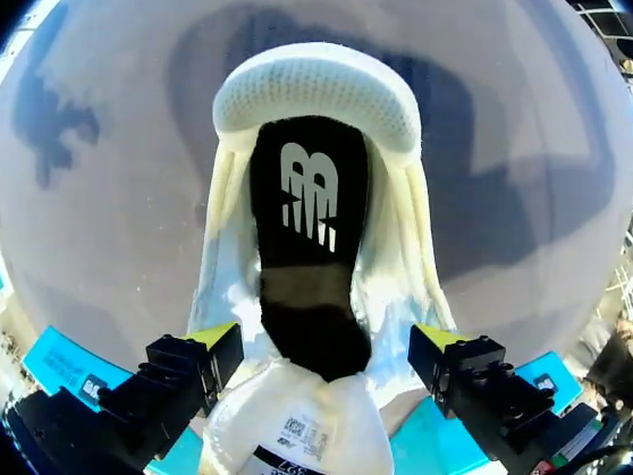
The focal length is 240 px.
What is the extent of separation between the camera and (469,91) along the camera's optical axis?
0.128 m

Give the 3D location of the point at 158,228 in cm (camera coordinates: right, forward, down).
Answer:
(-13.0, 16.7, -0.7)

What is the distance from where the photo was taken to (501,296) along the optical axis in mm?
201

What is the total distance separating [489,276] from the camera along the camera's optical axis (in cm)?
19.0

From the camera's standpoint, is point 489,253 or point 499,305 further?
point 499,305

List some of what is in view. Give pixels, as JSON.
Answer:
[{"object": "shoe", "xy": [312, 82]}]

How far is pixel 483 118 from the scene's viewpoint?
0.443ft

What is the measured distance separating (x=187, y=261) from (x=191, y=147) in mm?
91

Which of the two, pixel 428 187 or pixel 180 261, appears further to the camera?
pixel 180 261

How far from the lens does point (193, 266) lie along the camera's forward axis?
18.0cm

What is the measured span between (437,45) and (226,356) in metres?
0.227

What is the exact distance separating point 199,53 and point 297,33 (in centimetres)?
7.1

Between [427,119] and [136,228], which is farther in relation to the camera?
[136,228]

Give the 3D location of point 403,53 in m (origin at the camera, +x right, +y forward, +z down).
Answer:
(0.058, 0.120, -0.126)

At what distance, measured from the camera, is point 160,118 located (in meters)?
0.134

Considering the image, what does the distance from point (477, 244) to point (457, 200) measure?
0.049 metres

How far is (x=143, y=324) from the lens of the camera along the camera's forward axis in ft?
0.688

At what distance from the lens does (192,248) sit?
0.174 m
